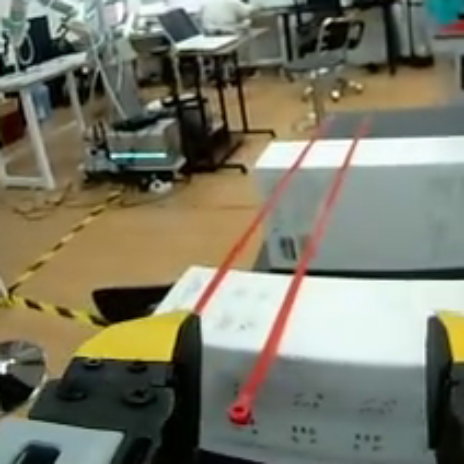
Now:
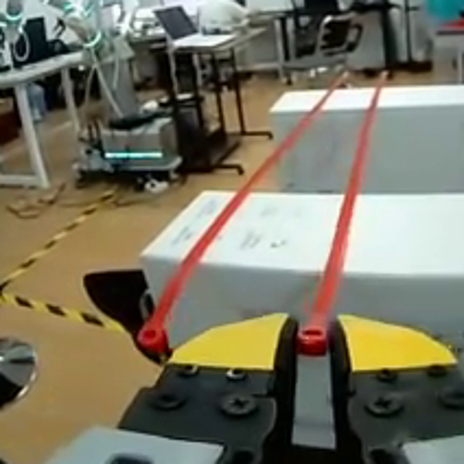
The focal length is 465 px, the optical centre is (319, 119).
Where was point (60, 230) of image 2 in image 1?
[67, 232]
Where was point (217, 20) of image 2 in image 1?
[219, 20]
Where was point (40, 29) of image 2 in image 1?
[44, 28]
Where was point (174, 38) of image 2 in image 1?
[176, 40]
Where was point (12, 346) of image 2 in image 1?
[22, 349]
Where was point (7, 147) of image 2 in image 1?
[13, 147]
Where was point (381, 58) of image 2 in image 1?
[384, 53]
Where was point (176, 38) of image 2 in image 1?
[178, 40]
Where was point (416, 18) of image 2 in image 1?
[418, 14]
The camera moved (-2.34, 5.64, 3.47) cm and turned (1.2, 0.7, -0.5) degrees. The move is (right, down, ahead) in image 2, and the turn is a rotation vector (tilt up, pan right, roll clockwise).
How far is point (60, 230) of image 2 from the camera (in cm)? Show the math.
Same point in image 1: (67, 232)
Lens distortion: too large to triangulate
Estimated depth ≈ 203.5 cm
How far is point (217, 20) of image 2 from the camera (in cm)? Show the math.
Same point in image 1: (219, 20)
Lens distortion: small
Without the rotation = (219, 20) rotated by (-1.2, -0.7, 0.5) degrees = (214, 29)
Shift in y = 29 - 20 = 9 px, too small to triangulate
Estimated depth ≈ 462.3 cm
